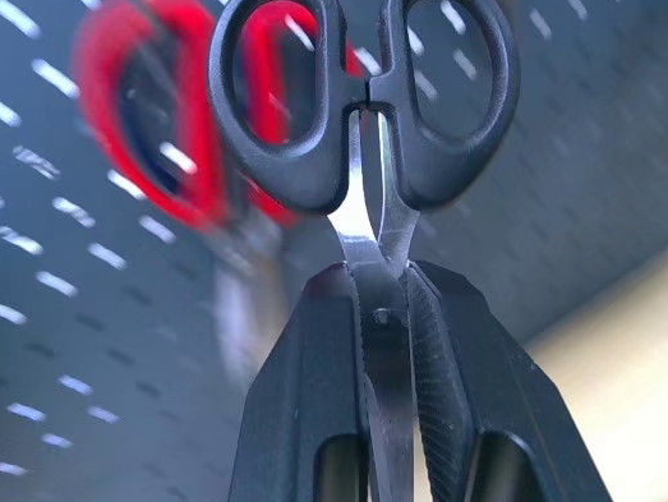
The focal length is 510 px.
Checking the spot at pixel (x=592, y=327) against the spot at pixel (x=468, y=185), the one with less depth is the spot at pixel (x=468, y=185).
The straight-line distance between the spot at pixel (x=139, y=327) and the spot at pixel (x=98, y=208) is six centimetres.
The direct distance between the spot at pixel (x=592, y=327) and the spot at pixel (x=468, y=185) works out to thirty centimetres.
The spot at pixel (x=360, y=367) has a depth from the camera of seven centimetres.
